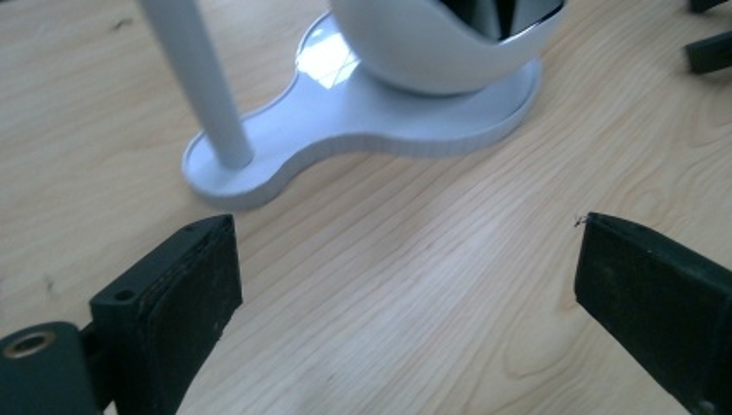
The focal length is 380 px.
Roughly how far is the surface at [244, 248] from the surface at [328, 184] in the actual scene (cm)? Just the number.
5.9
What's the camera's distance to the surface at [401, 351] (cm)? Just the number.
16.6
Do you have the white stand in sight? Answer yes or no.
yes
